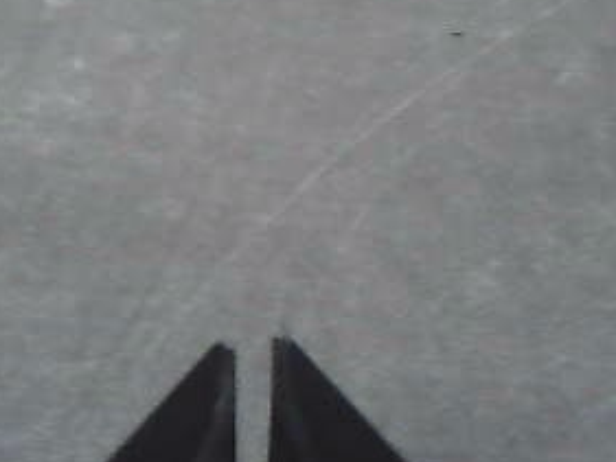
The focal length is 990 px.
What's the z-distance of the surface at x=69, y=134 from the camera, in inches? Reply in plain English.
The surface at x=69, y=134 lies at roughly 14.4 inches from the camera.
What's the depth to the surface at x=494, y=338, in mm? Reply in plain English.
Relative to the camera, the surface at x=494, y=338 sits at a depth of 298 millimetres.
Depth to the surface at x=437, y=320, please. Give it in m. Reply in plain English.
The z-distance from the camera to the surface at x=437, y=320 is 0.301 metres.
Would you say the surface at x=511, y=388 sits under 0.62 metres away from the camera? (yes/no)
Yes
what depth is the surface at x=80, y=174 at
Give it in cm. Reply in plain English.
The distance between the lens and the surface at x=80, y=174 is 34.7 centimetres.
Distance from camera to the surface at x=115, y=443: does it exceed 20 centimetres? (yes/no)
Yes
